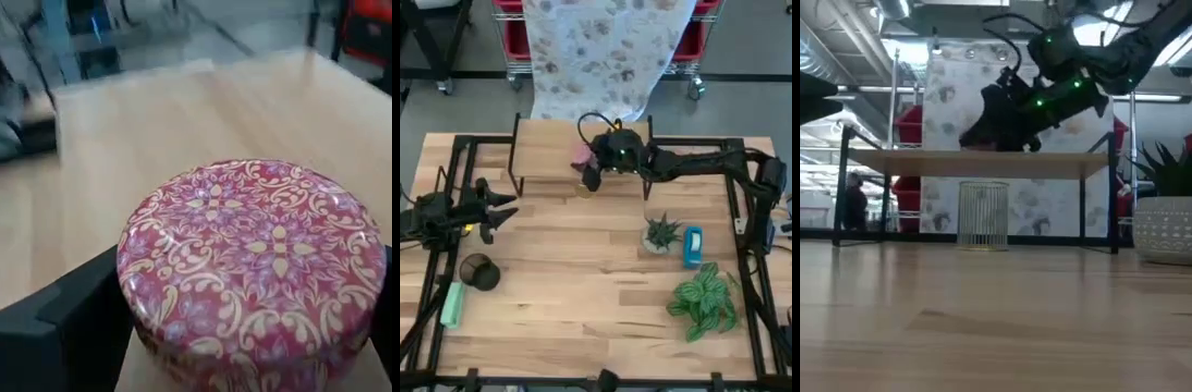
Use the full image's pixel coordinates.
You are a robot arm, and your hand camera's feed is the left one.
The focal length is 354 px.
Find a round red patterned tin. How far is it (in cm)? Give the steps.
Pixel: (251, 266)
Opposite edges: (118, 275), (384, 275)
Span in pixels = 384 - 118 = 266 px
Physical span ≈ 6.4 cm
Depth = focal length · physical span / span in pixels = 354 · 6.4 / 266 = 8.5 cm
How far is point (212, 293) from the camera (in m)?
0.08
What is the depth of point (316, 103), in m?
0.54
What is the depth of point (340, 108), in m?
0.52
